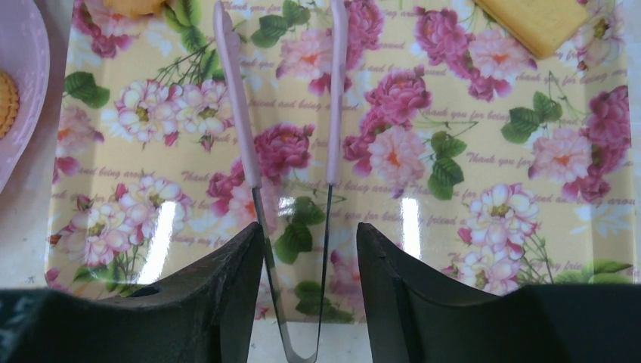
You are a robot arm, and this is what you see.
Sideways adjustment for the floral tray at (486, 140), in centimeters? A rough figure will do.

9 right

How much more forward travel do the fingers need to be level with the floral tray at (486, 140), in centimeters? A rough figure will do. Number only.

5

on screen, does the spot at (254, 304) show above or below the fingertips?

below

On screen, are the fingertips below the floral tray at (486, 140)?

yes

